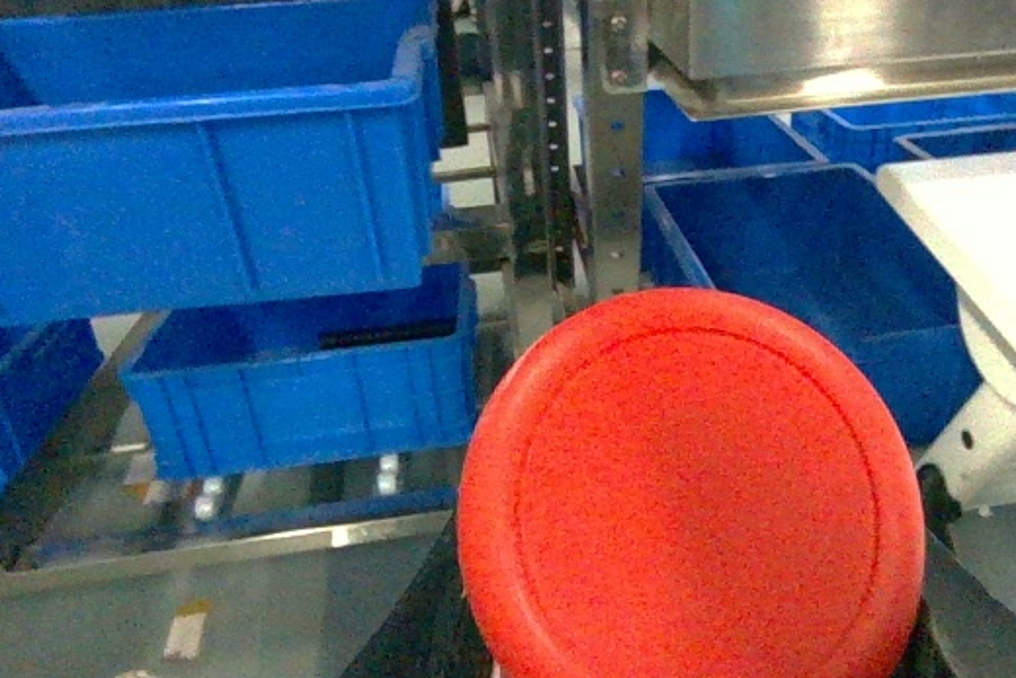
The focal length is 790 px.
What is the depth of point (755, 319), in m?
0.07
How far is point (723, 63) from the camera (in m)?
0.57
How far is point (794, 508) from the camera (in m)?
0.07
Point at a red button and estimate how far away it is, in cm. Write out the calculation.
Position in the image: (692, 495)
Edges: (460, 493), (919, 493)
Apparent span = 919 - 460 = 459 px
Physical span ≈ 4.0 cm
Distance from the camera = focal length × physical span / apparent span = 790 × 4.0 / 459 = 6.9 cm
